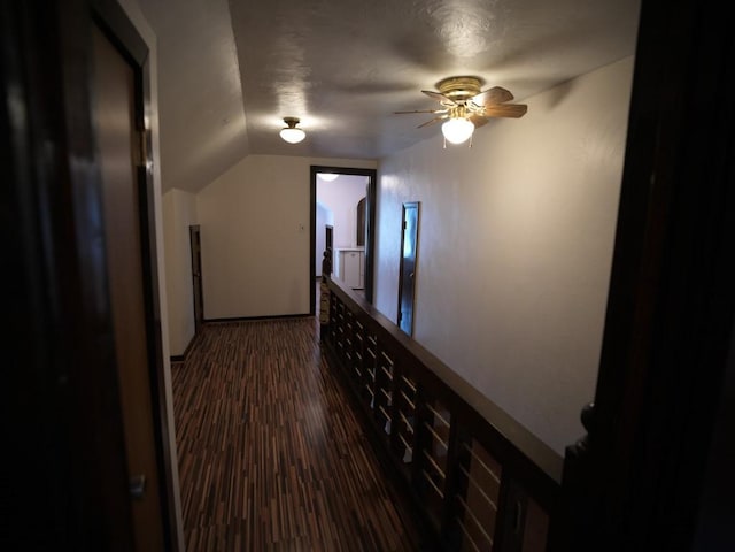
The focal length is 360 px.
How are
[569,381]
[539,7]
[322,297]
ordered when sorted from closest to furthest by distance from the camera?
[539,7] < [569,381] < [322,297]

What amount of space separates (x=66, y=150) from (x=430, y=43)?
192 cm

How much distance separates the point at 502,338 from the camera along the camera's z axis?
2938 millimetres

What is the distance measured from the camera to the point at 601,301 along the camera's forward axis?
206 cm

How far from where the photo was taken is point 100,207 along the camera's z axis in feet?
1.43

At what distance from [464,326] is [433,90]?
208cm

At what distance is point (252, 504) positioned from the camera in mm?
2039

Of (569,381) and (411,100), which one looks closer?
(569,381)

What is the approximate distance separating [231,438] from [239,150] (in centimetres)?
335

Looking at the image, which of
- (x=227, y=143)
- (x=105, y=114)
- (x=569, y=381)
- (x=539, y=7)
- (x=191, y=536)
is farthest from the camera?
(x=227, y=143)

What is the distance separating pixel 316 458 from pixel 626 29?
9.55ft

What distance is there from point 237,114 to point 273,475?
276 cm

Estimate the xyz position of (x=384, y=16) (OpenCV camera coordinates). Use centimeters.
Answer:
(7, -115, 161)

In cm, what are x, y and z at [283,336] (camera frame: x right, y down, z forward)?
(-115, 82, 495)

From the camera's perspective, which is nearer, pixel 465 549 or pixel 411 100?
pixel 465 549

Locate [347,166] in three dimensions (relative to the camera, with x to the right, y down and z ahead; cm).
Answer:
(-32, -173, 572)

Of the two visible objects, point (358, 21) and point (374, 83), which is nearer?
point (358, 21)

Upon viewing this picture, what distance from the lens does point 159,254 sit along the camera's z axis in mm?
1276

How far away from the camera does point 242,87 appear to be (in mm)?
2514

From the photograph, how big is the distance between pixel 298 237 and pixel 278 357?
6.95ft

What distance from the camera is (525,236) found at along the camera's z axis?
2.65m

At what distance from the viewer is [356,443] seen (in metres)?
2.62

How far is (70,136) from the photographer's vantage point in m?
0.37
